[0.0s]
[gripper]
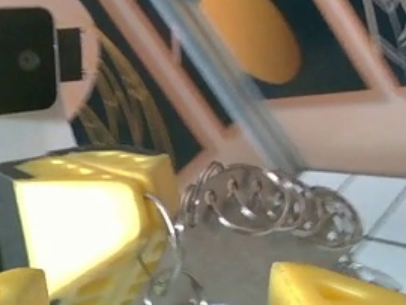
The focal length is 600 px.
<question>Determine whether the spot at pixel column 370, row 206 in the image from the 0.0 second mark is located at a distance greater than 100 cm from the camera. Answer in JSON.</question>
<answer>{"value": false}</answer>
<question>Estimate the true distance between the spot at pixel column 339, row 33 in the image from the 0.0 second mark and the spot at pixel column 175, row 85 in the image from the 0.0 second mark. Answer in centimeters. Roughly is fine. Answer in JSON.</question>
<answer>{"value_cm": 27}</answer>
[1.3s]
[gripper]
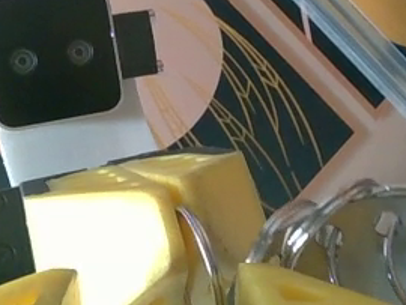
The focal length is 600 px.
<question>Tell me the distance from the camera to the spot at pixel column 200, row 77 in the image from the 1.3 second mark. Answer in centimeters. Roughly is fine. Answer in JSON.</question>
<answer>{"value_cm": 77}</answer>
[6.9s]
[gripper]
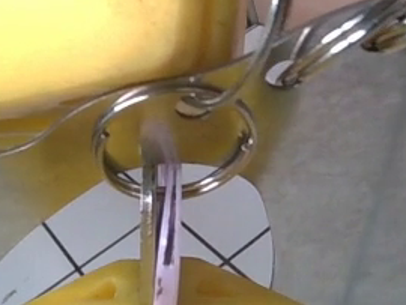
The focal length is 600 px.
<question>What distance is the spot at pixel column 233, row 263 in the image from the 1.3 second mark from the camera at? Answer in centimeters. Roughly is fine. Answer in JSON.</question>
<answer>{"value_cm": 11}</answer>
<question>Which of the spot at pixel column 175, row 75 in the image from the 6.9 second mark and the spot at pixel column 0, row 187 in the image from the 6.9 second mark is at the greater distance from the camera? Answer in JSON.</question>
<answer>{"value": "spot at pixel column 0, row 187 in the image from the 6.9 second mark"}</answer>
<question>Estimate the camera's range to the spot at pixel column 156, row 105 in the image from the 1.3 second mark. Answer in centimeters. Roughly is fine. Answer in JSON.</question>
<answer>{"value_cm": 76}</answer>
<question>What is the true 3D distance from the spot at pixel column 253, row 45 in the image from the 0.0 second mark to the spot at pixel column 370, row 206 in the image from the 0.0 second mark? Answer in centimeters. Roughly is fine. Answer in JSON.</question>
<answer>{"value_cm": 26}</answer>
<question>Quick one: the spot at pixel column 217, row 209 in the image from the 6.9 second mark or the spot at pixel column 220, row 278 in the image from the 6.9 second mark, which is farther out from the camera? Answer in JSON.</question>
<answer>{"value": "spot at pixel column 217, row 209 in the image from the 6.9 second mark"}</answer>
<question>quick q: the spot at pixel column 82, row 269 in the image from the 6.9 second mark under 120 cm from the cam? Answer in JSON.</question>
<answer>{"value": true}</answer>
